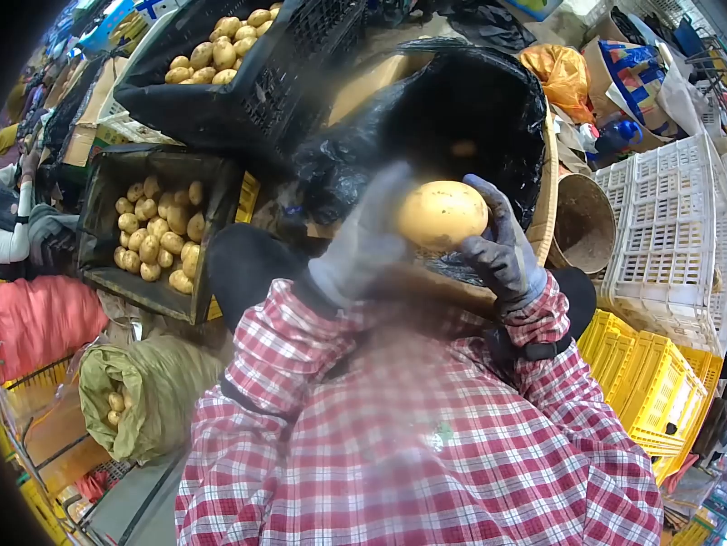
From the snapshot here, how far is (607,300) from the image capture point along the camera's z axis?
0.495 meters

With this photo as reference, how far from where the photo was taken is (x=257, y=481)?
16.4cm

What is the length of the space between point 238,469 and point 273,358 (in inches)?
4.75

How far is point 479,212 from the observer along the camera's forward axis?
262 millimetres

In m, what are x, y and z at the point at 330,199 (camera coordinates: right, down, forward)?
(-0.050, -0.108, 0.404)

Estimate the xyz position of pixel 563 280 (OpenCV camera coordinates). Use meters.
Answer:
(0.318, 0.009, 0.366)

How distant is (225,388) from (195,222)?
0.607 meters

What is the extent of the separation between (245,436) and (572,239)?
91.8cm

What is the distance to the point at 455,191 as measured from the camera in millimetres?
255

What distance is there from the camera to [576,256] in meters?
0.638

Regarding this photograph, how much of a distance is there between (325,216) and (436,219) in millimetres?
206

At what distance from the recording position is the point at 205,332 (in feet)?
2.506

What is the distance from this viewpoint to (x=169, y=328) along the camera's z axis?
737 mm

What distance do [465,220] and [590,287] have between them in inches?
12.44

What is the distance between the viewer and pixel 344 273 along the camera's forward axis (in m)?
0.267

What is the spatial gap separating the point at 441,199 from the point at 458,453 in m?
0.225

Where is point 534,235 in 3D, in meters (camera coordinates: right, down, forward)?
(0.304, -0.069, 0.433)

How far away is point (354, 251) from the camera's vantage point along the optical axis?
26.7 cm
